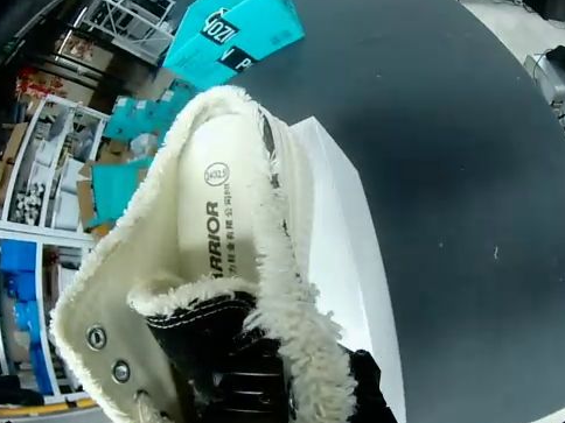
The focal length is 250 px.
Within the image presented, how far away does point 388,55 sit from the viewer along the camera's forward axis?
33.7cm

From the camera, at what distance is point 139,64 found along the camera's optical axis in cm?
248.7

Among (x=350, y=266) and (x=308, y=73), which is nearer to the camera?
(x=350, y=266)

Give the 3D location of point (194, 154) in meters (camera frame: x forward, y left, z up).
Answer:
(0.115, 0.043, 0.029)

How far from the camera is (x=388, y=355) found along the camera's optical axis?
185 mm

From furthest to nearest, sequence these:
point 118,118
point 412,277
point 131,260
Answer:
point 118,118 > point 412,277 > point 131,260

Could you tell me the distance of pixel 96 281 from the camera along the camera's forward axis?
0.07 meters

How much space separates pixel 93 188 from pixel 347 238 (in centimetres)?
160.1

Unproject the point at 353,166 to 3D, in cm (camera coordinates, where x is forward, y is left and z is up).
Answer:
(33.2, -9.7, 6.5)

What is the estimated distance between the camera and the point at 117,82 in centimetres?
235.7

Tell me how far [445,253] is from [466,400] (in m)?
0.20

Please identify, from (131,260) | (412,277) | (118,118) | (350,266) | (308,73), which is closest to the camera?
(131,260)

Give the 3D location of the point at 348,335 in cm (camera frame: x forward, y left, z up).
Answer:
(15.5, -4.7, -8.7)

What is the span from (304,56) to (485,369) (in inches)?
23.82

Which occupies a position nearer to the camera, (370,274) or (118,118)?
(370,274)

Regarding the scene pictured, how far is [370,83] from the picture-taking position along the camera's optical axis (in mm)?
344

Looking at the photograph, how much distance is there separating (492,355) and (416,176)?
0.25 metres

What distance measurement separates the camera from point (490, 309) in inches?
7.68

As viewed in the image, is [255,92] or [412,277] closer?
[412,277]

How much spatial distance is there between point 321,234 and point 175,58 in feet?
1.72

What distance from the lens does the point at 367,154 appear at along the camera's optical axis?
32.5 centimetres

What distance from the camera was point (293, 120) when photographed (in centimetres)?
40.7

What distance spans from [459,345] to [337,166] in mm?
253
